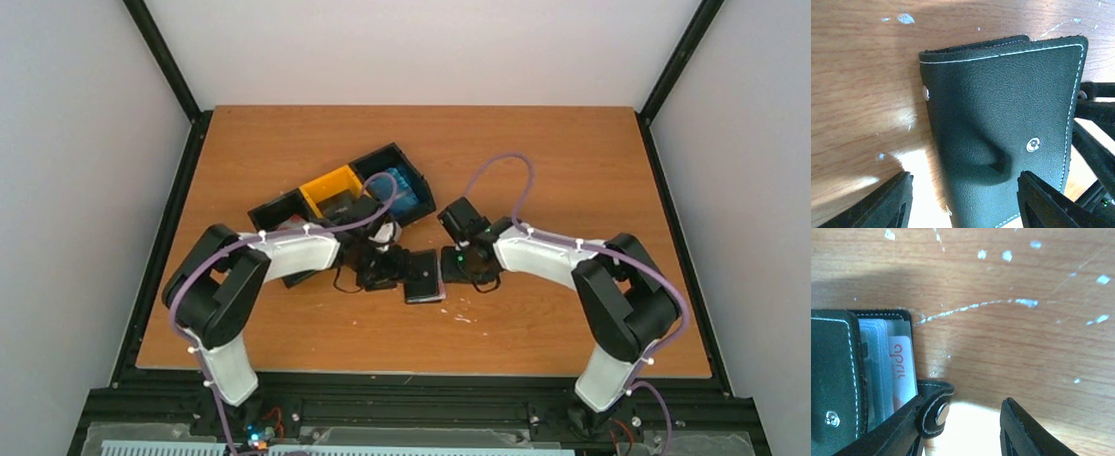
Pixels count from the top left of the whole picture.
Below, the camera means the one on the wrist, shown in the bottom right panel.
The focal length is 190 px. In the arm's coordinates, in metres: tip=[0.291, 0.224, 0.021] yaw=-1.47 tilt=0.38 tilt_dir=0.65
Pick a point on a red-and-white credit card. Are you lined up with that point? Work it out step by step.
Red-and-white credit card: at (902, 366)
Where the gripper would land: (969, 394)
Offset right in the picture ≈ -0.033 m
Offset up in the picture ≈ 0.018 m
Picture right, in the arm's axes = (cos(yaw), sin(yaw)) = (cos(-1.47), sin(-1.47)) = (0.101, -0.995)
Picture up, in the arm's axes = (-sin(yaw), cos(yaw)) = (0.995, 0.101)
Move = offset right × picture right + offset up × picture up = -0.033 × (0.101, -0.995) + 0.018 × (0.995, 0.101) = (0.015, 0.035) m
Goal = tip + move = (0.291, 0.224) + (0.015, 0.035) = (0.306, 0.259) m
Distance to move = √(0.015² + 0.035²) = 0.038 m
Lined up (within 0.02 m)? 0.038 ≥ 0.02, so no
